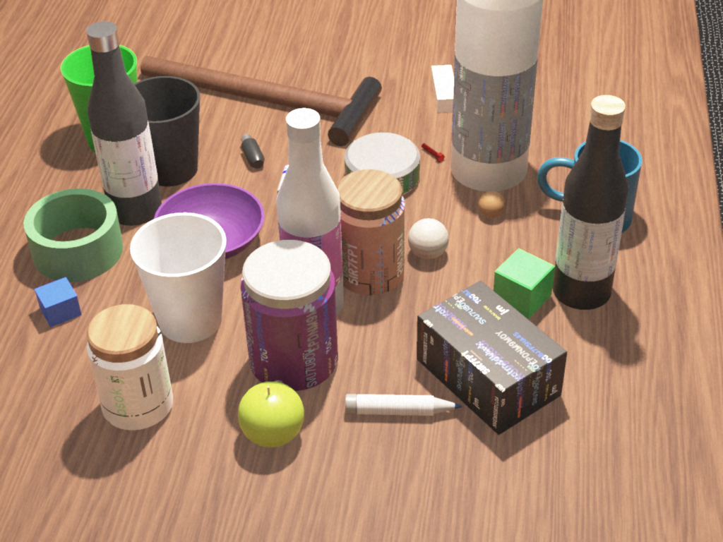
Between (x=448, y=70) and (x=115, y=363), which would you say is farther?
(x=448, y=70)

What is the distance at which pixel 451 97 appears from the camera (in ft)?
4.89

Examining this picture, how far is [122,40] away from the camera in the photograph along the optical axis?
1.63m

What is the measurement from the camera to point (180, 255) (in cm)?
123.9

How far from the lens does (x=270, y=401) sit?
3.610 feet

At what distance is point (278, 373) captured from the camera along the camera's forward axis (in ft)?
3.80

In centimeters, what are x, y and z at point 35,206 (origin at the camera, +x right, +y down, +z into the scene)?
(-34.5, -6.8, 131.3)

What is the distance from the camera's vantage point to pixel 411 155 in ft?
4.54

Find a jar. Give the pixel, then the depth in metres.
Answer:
(129,367), 1.087 metres

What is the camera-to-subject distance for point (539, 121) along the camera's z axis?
1.49 m

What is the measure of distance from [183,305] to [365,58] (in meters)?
0.54

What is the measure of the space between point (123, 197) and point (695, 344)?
61.4cm

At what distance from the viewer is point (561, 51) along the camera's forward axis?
159.5 cm

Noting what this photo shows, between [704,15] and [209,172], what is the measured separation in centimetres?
223.8

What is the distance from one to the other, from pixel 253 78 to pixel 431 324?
0.50 meters

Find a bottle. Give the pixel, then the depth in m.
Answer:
[311, 195], 1.143 m

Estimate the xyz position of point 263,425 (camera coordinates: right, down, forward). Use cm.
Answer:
(-8.7, 13.7, 109.6)

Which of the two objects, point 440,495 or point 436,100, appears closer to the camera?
point 440,495
